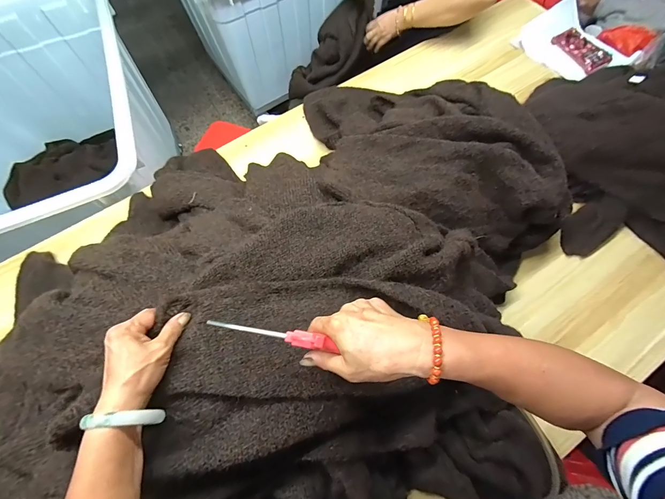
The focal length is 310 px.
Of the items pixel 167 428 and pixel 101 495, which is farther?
pixel 167 428

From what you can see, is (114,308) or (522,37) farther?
(522,37)

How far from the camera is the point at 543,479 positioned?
1.557ft

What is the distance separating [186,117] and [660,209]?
6.611 ft

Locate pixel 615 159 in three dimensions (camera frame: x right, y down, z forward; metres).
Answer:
(0.599, -0.191, 0.647)

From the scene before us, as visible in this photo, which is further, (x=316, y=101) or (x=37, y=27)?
(x=37, y=27)

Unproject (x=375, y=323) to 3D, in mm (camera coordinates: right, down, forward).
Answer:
(42, 73, 301)

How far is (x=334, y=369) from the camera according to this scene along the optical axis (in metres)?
0.312

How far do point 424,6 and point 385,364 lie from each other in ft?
3.360

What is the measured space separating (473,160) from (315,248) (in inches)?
14.65

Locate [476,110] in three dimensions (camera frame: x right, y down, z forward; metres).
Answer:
(0.315, -0.306, 0.670)

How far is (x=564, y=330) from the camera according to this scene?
0.618 m

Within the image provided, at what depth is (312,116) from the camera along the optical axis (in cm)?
85.2

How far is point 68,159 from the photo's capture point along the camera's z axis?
4.320 ft

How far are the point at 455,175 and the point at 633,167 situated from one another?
15.90 inches

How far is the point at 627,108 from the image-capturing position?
63.7cm

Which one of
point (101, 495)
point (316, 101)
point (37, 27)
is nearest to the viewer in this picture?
point (101, 495)

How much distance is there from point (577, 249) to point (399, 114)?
516 millimetres

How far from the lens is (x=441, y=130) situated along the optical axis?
0.619m

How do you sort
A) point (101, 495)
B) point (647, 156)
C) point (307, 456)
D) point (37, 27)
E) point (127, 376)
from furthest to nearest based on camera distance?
point (37, 27), point (647, 156), point (307, 456), point (127, 376), point (101, 495)

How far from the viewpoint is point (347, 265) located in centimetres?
44.0

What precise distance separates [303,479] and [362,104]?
0.848m

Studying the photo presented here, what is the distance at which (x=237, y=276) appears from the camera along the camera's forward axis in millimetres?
418
